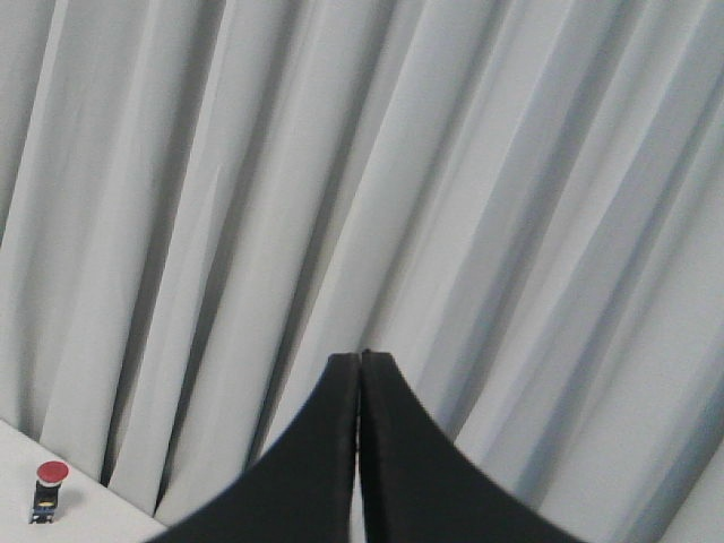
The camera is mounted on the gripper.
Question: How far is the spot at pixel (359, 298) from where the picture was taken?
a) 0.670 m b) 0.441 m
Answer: a

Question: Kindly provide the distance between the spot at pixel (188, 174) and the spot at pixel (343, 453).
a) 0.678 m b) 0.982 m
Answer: a

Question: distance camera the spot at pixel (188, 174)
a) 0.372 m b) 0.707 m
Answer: b

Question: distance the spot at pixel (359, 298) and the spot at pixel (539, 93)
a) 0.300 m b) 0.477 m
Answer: a

